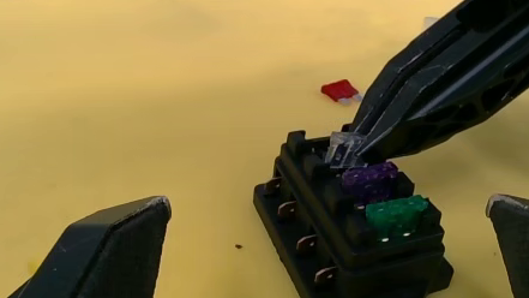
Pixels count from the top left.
| width (the green fuse at x=395, y=218) | 1 centimeter |
| distant one of the green fuse at x=395, y=218, the red fuse at x=341, y=91 | the red fuse |
| the green fuse at x=395, y=218 longest visible dimension | 2 centimeters |
